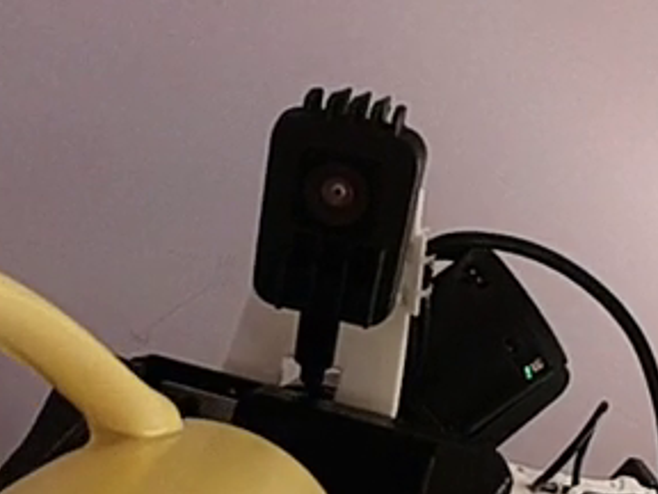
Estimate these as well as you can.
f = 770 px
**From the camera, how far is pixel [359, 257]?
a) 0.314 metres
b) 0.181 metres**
b) 0.181 metres

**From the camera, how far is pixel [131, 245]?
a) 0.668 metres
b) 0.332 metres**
a) 0.668 metres

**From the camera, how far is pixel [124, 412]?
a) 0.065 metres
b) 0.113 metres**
b) 0.113 metres

